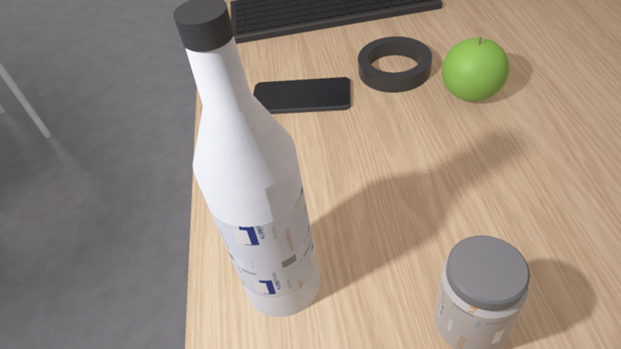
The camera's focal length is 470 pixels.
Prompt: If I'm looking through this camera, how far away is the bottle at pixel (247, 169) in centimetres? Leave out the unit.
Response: 31.1

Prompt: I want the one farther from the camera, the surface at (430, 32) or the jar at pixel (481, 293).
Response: surface at (430, 32)

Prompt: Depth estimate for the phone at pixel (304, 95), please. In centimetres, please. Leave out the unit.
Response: 66.8

